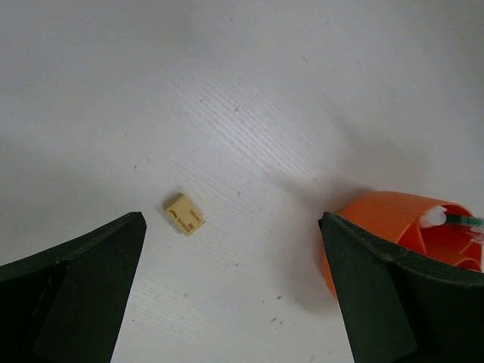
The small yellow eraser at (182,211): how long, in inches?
1.3 in
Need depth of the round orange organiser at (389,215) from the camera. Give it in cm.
26.9 cm
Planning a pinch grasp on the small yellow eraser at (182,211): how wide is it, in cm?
2.1 cm
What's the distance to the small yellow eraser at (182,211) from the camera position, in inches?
10.1 in
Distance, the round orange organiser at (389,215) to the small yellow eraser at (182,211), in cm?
18.6 cm
